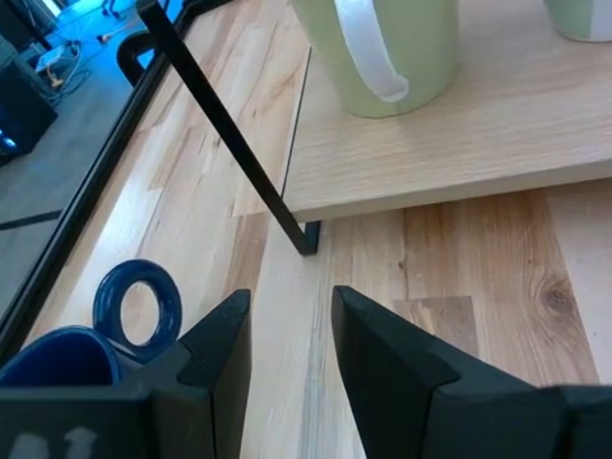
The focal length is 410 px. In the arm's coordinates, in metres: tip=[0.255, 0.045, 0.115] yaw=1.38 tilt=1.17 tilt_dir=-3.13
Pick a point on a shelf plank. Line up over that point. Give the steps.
Shelf plank: pixel (541, 120)
Going straight down, the gripper lands at: (388, 448)
Offset right in the picture ≈ 0.118 m
Offset up in the picture ≈ 0.126 m
Picture right, in the arm's axes = (cos(yaw), sin(yaw)) = (cos(1.38), sin(1.38)) = (0.190, 0.982)
Picture up, in the arm's axes = (-sin(yaw), cos(yaw)) = (-0.982, 0.190)
Move = offset right * picture right + offset up * picture up = 0.118 * (0.190, 0.982) + 0.126 * (-0.982, 0.190) = (-0.101, 0.140) m
Target = tip + move = (0.255, 0.045) + (-0.101, 0.140) = (0.154, 0.185) m
Distance to move = sqrt((-0.101)^2 + 0.140^2) = 0.173 m
Lined up already (within 0.02 m)? 0.173 >= 0.02, so no
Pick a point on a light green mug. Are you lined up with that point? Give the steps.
Light green mug: pixel (379, 59)
Going straight down, the gripper lands at: (388, 448)
Offset right in the picture ≈ 0.049 m (as if seen from straight overhead; perspective puts the point's pixel left of the landing spot)
Offset up in the picture ≈ 0.126 m
Picture right, in the arm's axes = (cos(yaw), sin(yaw)) = (cos(1.38), sin(1.38)) = (0.190, 0.982)
Picture up, in the arm's axes = (-sin(yaw), cos(yaw)) = (-0.982, 0.190)
Move = offset right * picture right + offset up * picture up = 0.049 * (0.190, 0.982) + 0.126 * (-0.982, 0.190) = (-0.114, 0.072) m
Target = tip + move = (0.255, 0.045) + (-0.114, 0.072) = (0.141, 0.117) m
Distance to move = sqrt((-0.114)^2 + 0.072^2) = 0.135 m
Lined up (within 0.02 m)? 0.135 >= 0.02, so no
